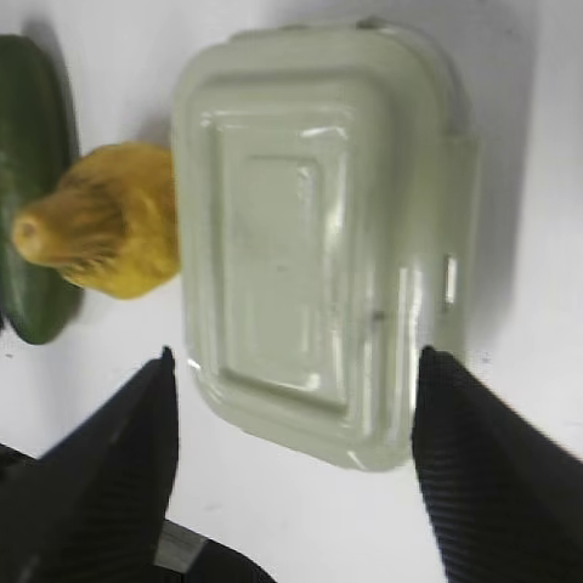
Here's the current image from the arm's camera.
- Say how far the tool tip is from the cucumber at (x=15, y=88). No need to be exact.
- roughly 259 mm
